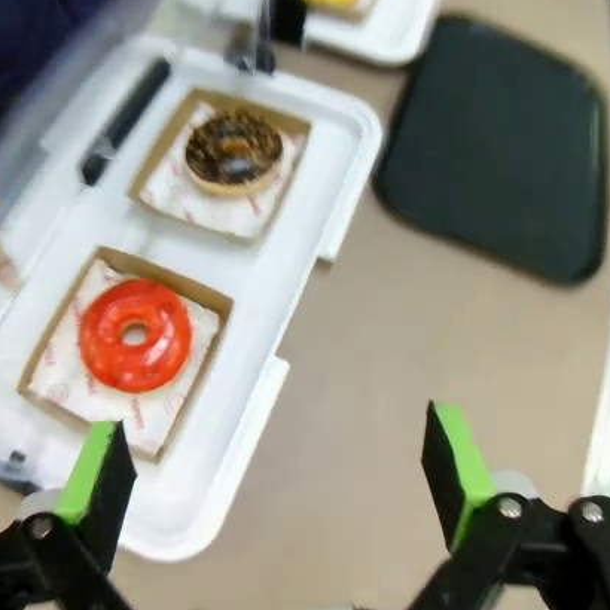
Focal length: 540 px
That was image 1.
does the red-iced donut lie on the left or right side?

Left.

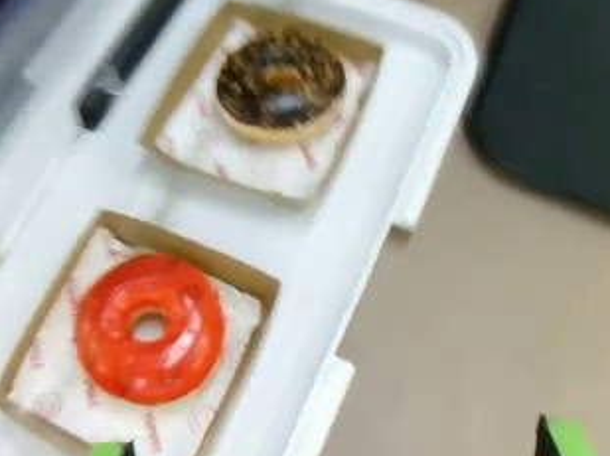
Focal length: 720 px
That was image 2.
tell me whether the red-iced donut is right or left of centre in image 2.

Left.

